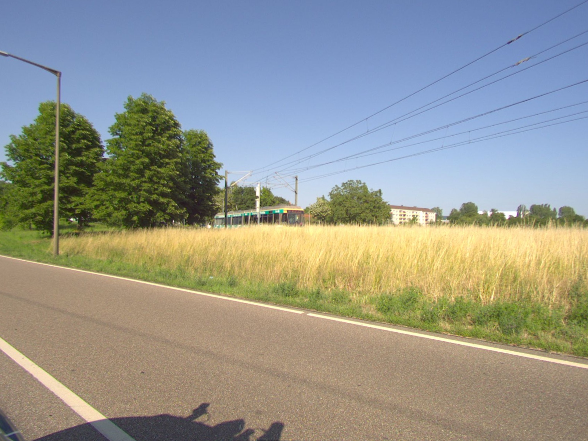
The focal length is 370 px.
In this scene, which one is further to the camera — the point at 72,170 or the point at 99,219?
the point at 72,170

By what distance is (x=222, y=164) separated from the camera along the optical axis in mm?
34410

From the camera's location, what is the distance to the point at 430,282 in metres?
7.20

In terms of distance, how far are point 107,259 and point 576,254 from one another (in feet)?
50.1

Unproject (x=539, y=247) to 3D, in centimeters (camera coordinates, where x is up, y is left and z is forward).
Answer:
(-52, -498, 777)

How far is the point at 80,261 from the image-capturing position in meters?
14.7

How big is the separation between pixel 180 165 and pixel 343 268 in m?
23.5

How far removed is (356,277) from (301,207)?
1164 inches

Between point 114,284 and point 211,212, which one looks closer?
point 114,284

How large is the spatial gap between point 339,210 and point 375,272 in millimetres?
70381

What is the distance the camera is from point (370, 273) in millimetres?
8090

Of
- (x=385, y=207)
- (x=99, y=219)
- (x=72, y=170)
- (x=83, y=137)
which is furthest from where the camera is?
(x=385, y=207)

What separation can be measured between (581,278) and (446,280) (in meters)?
1.98

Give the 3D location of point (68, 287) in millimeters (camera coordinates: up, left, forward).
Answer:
(-1610, 5537, 8689)

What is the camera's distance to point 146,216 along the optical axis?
88.6 ft

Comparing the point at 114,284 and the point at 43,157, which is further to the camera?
the point at 43,157

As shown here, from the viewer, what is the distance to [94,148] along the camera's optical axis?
30.6m

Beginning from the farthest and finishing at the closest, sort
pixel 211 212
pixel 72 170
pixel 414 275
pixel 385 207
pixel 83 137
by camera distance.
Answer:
pixel 385 207 > pixel 211 212 > pixel 83 137 > pixel 72 170 > pixel 414 275

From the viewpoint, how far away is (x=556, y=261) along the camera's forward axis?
6974 mm

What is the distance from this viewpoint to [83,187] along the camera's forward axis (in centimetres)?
2809

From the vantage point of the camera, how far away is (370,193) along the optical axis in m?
79.0

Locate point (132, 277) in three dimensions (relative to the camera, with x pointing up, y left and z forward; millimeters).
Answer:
(-1598, 4643, 10303)

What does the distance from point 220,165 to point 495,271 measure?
3023 centimetres
